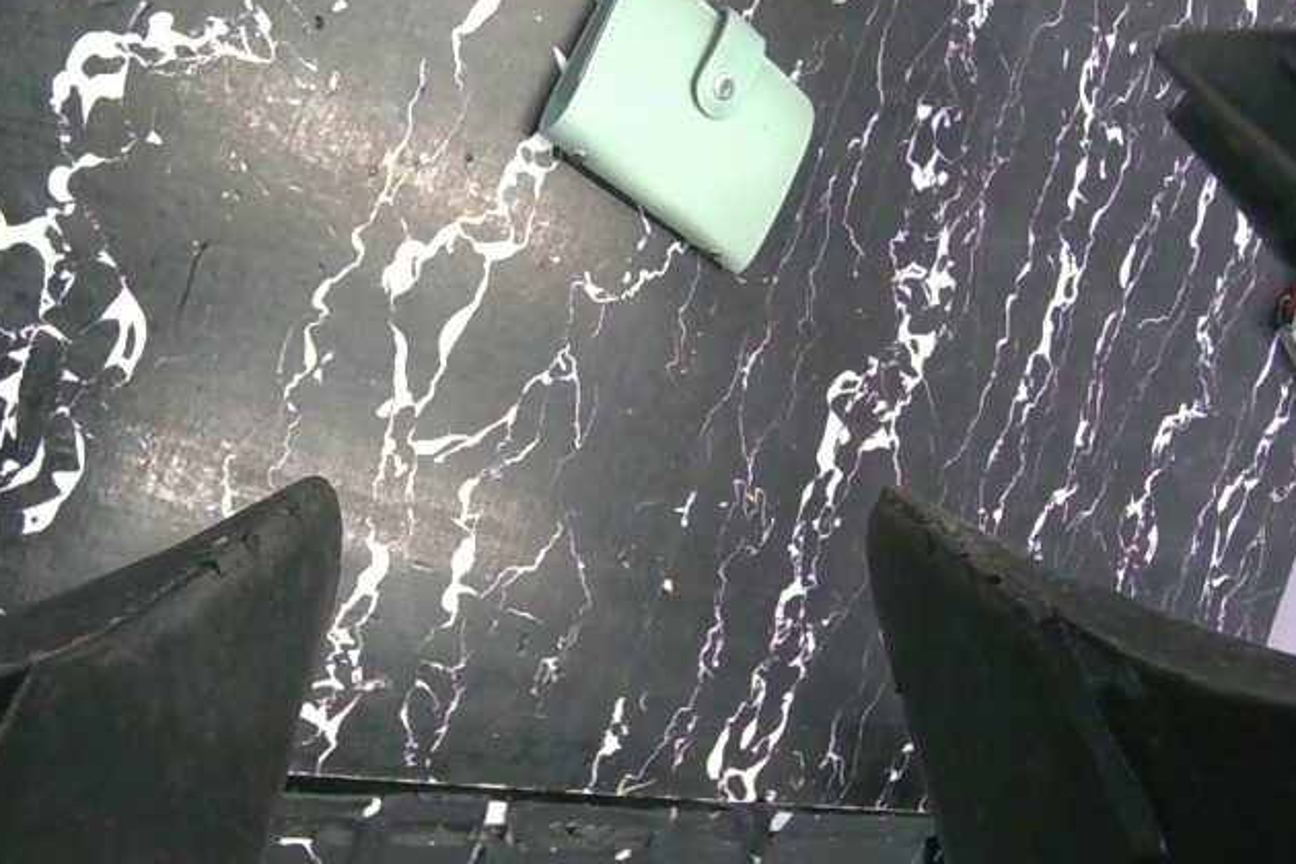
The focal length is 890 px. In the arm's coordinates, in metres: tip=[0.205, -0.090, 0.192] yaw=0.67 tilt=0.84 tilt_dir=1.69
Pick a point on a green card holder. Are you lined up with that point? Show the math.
Green card holder: at (677, 114)
Where the gripper would land, going straight down: (337, 344)
Gap right in the picture ≈ 0.125 m
Gap up in the picture ≈ 0.080 m
Picture right, in the arm's axes = (cos(yaw), sin(yaw)) = (cos(0.67), sin(0.67)) = (0.784, 0.621)
Picture up, in the arm's axes = (-sin(yaw), cos(yaw)) = (-0.621, 0.784)
Move = gap right * picture right + gap up * picture up = 0.125 * (0.784, 0.621) + 0.080 * (-0.621, 0.784) = (0.048, 0.140) m
Target = tip + move = (0.205, -0.090) + (0.048, 0.140) = (0.253, 0.050) m
Distance to move = sqrt(0.048^2 + 0.140^2) = 0.148 m
Lined up (within 0.02 m)? 0.148 >= 0.02, so no
